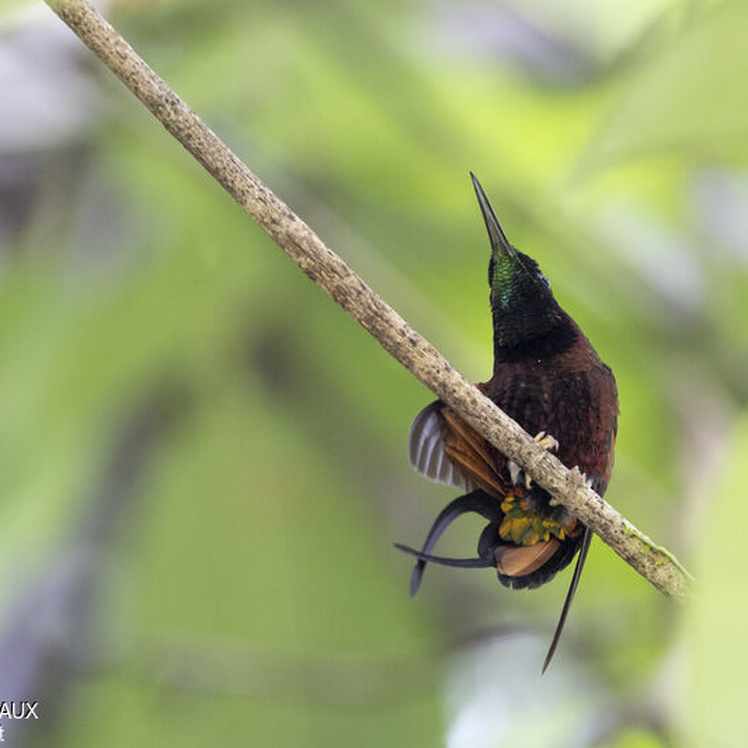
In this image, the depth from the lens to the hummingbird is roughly 0.425 metres.
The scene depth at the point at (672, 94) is 0.313 metres.
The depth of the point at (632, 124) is 0.316 metres.
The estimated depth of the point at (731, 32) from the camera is 0.316 metres.
